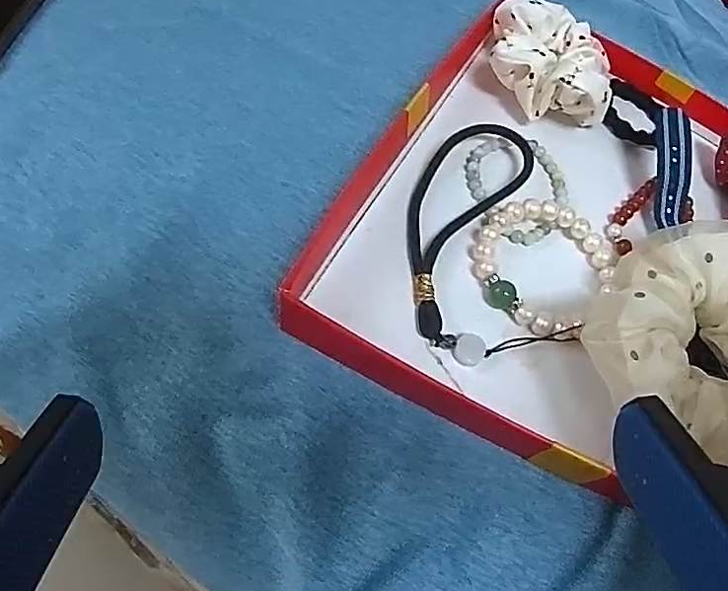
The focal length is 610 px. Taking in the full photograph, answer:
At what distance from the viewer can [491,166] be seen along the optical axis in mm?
296

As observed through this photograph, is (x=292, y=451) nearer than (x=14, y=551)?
No

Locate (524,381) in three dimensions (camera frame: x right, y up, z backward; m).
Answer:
(0.066, -0.036, -0.243)

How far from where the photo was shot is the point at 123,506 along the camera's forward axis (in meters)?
0.221

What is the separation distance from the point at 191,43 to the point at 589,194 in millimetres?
239

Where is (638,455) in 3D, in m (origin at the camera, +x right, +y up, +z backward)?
(0.051, -0.031, -0.104)

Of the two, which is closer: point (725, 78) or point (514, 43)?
point (514, 43)

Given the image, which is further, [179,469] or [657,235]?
[657,235]

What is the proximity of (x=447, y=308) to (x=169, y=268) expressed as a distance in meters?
0.119

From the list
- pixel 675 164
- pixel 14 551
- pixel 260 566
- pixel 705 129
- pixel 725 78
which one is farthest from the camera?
pixel 725 78

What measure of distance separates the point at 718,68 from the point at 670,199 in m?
0.207

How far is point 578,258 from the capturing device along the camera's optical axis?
0.906 feet

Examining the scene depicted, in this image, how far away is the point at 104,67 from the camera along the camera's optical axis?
30.4 cm

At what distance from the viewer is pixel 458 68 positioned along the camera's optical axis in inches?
12.74

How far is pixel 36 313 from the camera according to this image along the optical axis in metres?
0.237

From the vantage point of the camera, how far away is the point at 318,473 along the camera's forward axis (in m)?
0.220

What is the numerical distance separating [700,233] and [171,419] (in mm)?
234

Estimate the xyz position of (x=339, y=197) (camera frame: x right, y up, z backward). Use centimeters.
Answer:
(-1.0, 4.1, -25.1)

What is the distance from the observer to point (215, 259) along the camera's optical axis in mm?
253

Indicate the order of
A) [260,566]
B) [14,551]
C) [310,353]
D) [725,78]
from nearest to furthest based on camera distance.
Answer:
[14,551], [260,566], [310,353], [725,78]

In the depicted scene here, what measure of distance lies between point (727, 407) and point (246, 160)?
9.34 inches

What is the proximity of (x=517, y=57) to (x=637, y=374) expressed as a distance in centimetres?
17.8

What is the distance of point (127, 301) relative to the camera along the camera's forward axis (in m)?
0.242
